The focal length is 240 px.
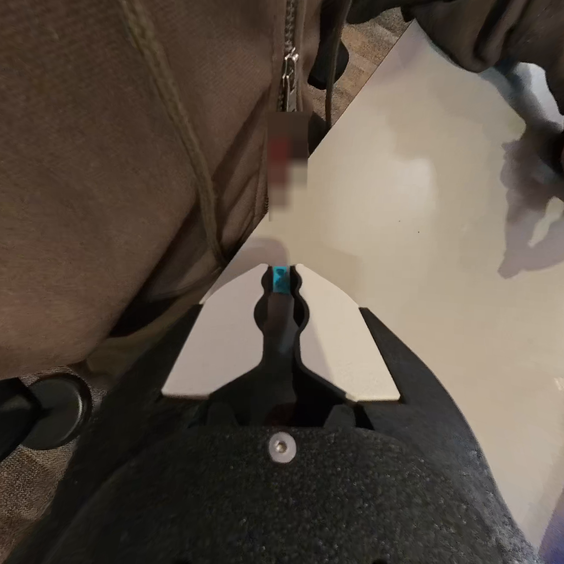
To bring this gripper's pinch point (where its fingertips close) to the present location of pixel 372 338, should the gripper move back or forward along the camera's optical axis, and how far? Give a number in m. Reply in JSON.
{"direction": "back", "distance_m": 0.063}

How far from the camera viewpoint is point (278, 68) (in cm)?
12.4

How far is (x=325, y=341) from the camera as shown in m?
0.081

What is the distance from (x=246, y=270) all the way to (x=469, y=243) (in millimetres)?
155

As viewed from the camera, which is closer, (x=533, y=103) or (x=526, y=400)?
(x=526, y=400)

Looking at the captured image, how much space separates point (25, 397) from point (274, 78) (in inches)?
12.48

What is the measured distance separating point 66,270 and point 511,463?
249mm

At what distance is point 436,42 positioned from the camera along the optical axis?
0.640 ft

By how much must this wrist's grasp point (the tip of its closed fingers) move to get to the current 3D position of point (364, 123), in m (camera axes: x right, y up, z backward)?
(0.062, 0.110, -0.032)

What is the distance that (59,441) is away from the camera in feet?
2.565

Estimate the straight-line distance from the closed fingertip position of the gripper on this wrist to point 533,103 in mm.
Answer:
252

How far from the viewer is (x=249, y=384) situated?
70mm

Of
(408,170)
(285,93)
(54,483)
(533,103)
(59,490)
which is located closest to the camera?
(59,490)

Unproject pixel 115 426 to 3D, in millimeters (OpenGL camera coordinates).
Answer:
(-40, -34, -56)

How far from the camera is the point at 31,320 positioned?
0.297 feet

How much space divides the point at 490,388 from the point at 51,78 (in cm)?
23.8

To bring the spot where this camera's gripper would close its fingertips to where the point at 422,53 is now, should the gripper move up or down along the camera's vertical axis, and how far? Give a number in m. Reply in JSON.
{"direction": "up", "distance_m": 0.178}

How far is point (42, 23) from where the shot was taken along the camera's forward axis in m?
0.054

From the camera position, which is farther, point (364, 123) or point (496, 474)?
point (364, 123)

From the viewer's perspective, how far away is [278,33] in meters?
0.115

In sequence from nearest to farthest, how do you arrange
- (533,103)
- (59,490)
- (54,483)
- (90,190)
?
(59,490)
(90,190)
(533,103)
(54,483)

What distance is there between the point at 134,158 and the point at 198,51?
4.5 cm

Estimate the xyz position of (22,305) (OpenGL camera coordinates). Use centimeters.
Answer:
(-9.4, -0.9, -8.5)

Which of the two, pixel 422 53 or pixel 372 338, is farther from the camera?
pixel 422 53

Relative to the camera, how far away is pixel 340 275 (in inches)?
6.02

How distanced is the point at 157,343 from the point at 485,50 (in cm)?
29.6

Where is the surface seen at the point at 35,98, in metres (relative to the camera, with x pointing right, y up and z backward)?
(-0.062, 0.046, -0.060)
